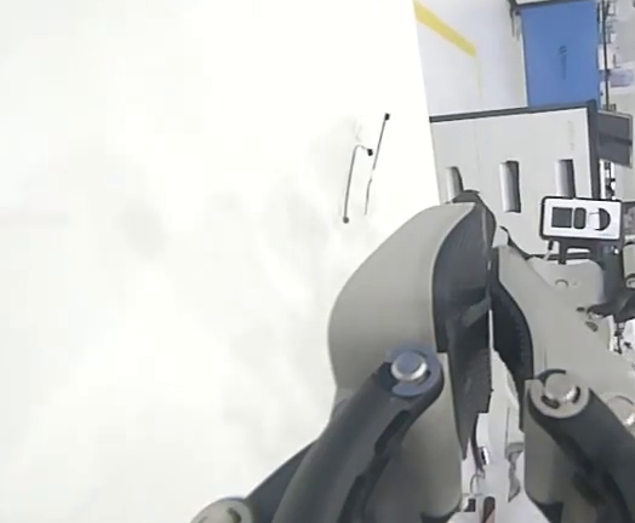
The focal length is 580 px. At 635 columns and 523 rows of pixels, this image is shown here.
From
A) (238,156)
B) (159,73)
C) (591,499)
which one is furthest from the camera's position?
(238,156)

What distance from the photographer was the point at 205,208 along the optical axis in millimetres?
337

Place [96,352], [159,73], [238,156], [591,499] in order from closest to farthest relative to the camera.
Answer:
[591,499] → [96,352] → [159,73] → [238,156]

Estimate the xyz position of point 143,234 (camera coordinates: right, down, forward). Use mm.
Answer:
(-80, -13, 301)

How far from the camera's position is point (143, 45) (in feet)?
0.999

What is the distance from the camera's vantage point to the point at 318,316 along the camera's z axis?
0.432 metres

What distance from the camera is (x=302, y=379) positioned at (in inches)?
16.07

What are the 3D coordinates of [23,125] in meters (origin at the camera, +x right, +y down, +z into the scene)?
(-0.109, -0.053, 0.252)

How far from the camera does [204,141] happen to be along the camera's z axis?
0.340 m

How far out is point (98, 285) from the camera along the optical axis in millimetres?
279

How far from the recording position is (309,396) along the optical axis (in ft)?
1.359

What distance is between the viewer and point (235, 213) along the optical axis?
1.183 ft

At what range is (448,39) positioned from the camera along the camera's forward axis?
100.77 inches

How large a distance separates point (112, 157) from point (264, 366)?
0.154 meters

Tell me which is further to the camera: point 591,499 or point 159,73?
point 159,73

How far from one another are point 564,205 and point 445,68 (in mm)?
2282

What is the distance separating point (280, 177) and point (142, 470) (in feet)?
0.651

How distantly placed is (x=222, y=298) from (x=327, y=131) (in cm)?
18.3

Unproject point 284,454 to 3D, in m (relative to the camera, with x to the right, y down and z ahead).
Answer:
(-0.020, 0.126, 0.383)

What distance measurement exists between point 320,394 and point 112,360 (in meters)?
0.180

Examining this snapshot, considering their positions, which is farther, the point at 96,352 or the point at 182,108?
the point at 182,108

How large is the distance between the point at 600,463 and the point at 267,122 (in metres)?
0.352
